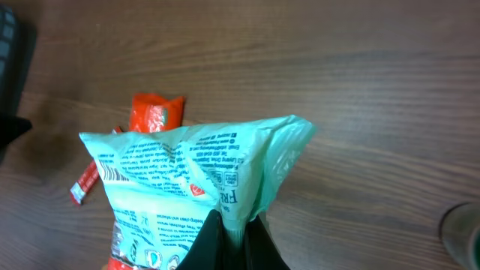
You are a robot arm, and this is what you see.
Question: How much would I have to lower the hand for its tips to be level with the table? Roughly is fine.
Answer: 222 millimetres

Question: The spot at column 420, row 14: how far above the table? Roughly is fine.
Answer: 0 millimetres

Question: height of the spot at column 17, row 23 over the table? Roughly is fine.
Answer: 38 millimetres

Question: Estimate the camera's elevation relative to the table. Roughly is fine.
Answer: 315 millimetres

